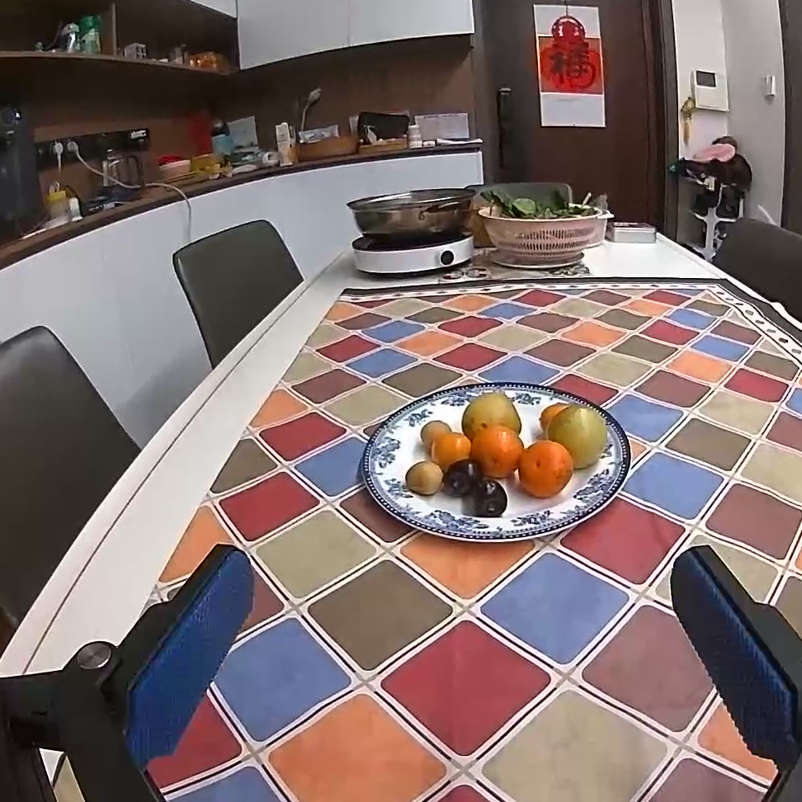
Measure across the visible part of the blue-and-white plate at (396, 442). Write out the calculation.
True size ≈ 21.7 cm
Opposite edges: (361, 466), (629, 458)
Size in pixels = √((629 − 361)² + (466 − 458)²) = 268 px
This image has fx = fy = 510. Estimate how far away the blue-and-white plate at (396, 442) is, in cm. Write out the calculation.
Depth = focal length × true size / size in pixels = 510 × 21.7 / 268 = 41.3 cm
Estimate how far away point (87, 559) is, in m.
0.33
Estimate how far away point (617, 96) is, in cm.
216.4
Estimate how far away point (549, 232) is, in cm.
88.9
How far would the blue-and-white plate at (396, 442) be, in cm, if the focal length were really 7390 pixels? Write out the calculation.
Depth = focal length × true size / size in pixels = 7390 × 21.7 / 268 = 598.4 cm
